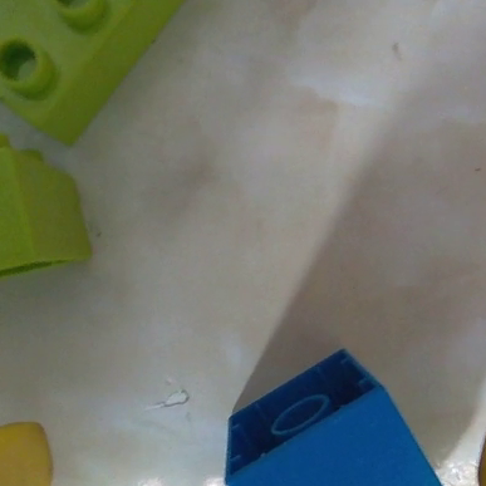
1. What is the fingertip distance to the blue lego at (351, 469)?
1.8 cm
